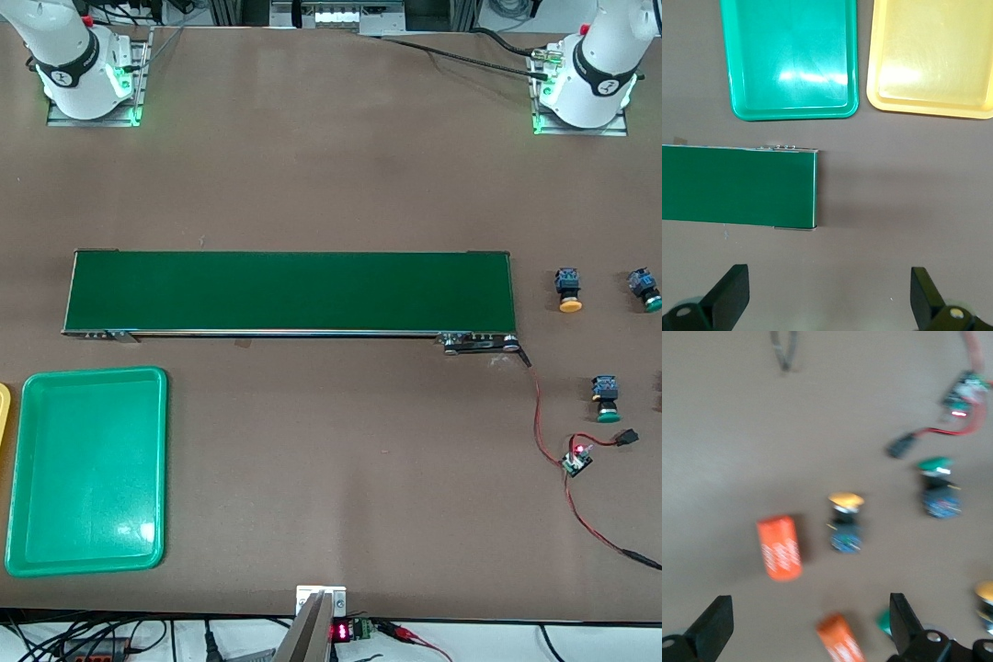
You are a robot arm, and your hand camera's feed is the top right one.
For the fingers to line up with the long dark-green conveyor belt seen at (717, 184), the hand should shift 10 inches left.
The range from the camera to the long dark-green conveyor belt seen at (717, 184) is 21 inches.
